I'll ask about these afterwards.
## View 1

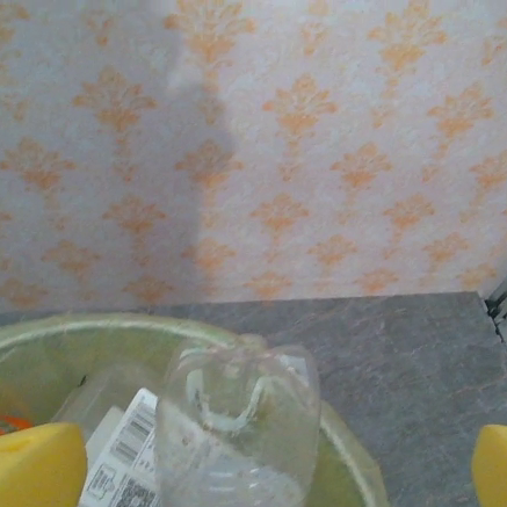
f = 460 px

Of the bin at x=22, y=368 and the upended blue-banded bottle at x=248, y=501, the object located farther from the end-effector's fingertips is the bin.
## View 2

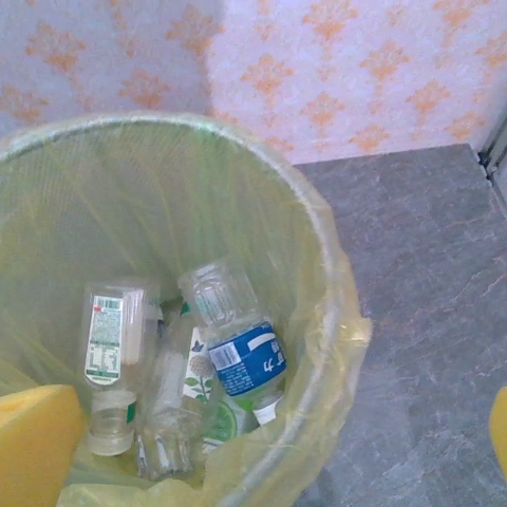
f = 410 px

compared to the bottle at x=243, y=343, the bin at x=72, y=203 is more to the left in this shot.
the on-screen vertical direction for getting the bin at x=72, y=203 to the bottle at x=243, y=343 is down
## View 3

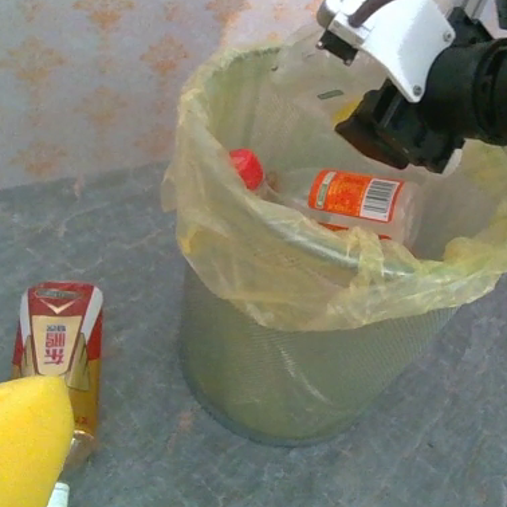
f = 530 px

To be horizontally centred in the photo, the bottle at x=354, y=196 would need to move left.
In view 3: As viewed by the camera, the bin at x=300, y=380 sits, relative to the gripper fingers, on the left.
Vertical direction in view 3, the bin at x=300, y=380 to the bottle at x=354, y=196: up.
